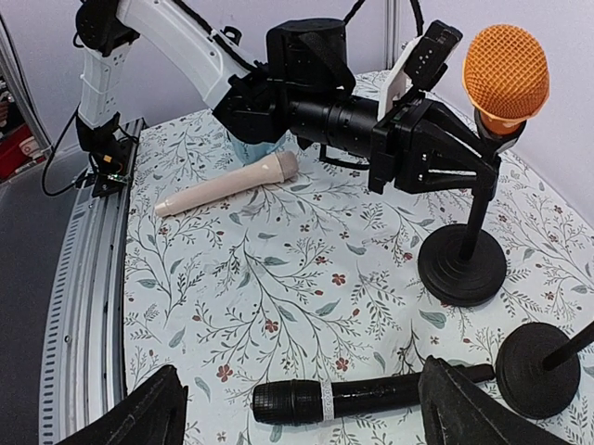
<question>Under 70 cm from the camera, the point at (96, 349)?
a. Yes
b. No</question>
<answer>a. Yes</answer>
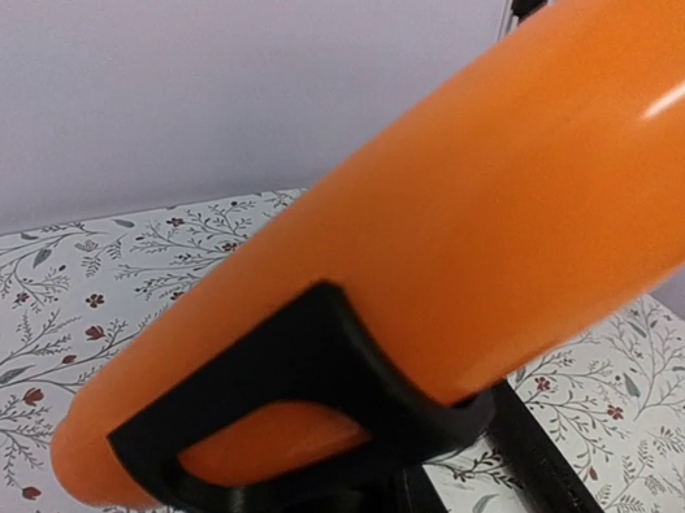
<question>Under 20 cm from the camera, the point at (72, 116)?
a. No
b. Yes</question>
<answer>a. No</answer>
